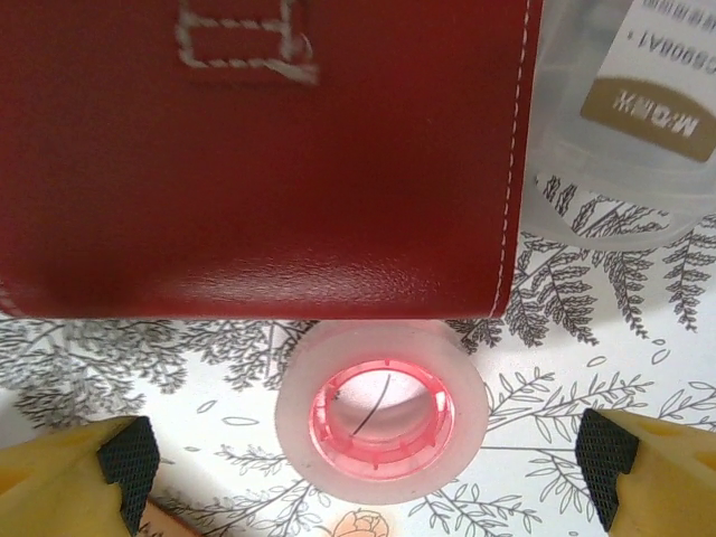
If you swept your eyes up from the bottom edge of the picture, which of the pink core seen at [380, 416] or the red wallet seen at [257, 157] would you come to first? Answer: the pink core
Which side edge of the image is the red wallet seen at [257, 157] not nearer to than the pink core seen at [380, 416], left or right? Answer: right
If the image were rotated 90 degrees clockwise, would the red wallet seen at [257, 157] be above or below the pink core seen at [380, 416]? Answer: above
